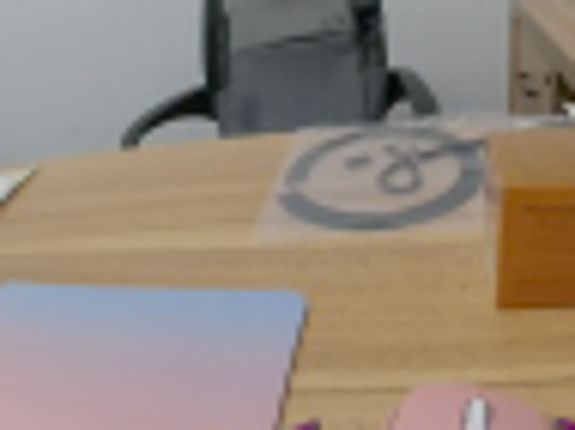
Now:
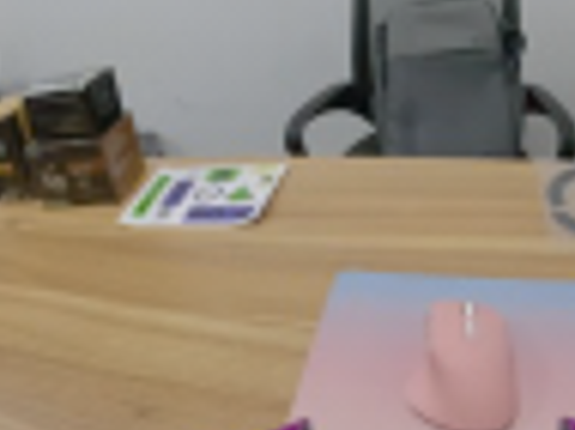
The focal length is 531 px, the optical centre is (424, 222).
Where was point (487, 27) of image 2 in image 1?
[337, 5]
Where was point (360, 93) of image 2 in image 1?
[209, 96]
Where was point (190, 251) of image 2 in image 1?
out of view
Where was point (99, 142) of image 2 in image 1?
out of view
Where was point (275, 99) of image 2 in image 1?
hidden
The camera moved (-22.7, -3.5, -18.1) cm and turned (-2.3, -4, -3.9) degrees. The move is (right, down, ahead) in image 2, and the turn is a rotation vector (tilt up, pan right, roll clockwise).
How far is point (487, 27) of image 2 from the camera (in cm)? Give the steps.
In image 1: (337, 5)
Lens distortion: too large to triangulate
Estimated depth ~ 119.5 cm
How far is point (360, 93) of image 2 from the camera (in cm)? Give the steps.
In image 1: (209, 96)
Lens distortion: too large to triangulate
Estimated depth ~ 132.1 cm
